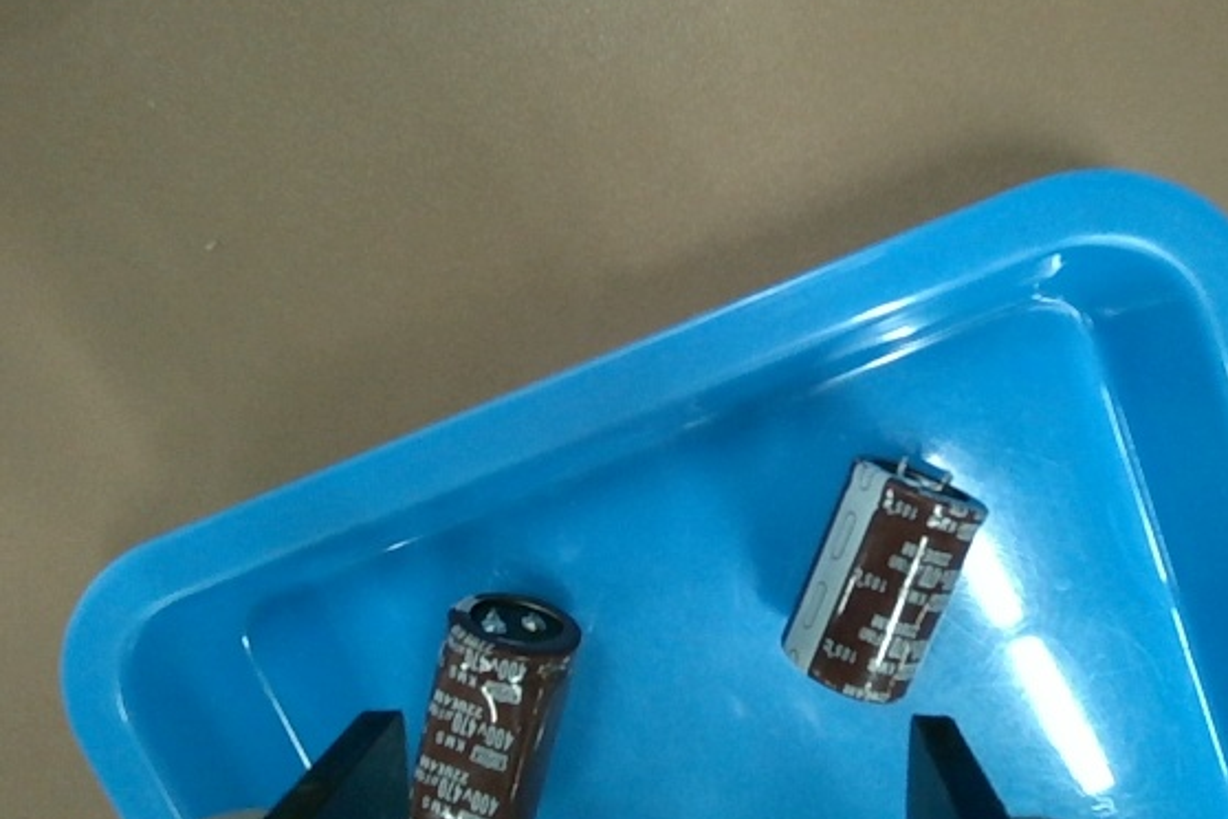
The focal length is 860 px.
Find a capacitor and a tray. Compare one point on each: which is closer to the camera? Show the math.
Capacitor: pixel (507, 654), depth ≈ 17.8 cm
Tray: pixel (1152, 661), depth ≈ 20.3 cm
Comparison: 17.8 < 20.3
Answer: capacitor
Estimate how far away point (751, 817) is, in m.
0.213
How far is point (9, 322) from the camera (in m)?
0.199
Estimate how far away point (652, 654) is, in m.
0.206
